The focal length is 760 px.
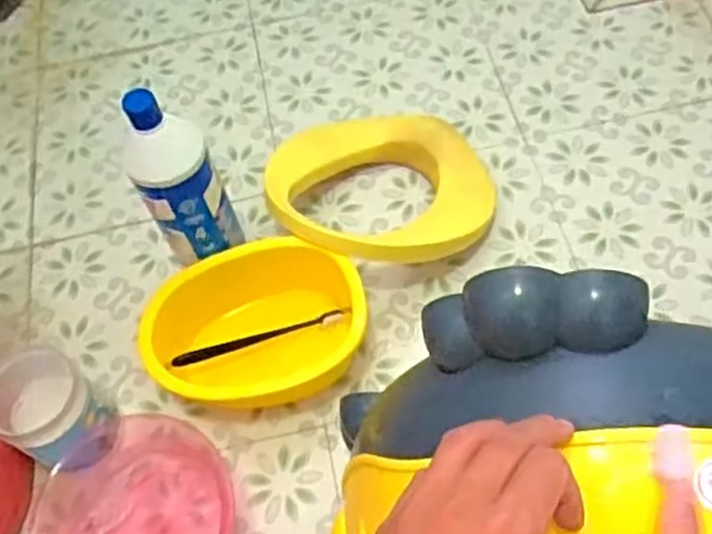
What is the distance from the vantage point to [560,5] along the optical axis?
1.060m

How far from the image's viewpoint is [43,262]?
89.9 cm

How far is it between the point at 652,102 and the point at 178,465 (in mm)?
706

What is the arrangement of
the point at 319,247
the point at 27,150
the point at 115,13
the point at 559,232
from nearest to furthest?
1. the point at 319,247
2. the point at 559,232
3. the point at 27,150
4. the point at 115,13

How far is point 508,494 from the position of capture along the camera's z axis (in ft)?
0.940

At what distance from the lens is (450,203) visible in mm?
853

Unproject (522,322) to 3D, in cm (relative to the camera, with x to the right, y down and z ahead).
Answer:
(8.4, 2.8, 38.0)

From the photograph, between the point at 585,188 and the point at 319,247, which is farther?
the point at 585,188

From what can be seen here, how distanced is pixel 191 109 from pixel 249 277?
1.078ft

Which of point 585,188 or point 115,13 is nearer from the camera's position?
point 585,188

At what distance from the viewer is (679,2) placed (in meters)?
1.050

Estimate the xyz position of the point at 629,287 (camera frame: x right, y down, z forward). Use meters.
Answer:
(0.139, 0.010, 0.382)

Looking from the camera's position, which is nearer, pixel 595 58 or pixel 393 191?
pixel 393 191

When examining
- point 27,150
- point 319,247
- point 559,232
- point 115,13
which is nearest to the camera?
point 319,247

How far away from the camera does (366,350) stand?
80.3 centimetres

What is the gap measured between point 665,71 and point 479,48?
24.6 centimetres

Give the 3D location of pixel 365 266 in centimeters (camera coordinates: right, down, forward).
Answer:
(1.1, -0.1, 84.0)

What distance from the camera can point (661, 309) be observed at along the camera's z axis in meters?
0.809

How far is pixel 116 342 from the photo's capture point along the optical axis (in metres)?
0.842

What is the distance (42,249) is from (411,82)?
50.0 cm

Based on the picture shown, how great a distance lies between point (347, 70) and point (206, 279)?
1.319 ft

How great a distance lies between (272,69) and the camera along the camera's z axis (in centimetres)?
103.4

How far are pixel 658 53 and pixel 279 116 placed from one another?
0.511 meters
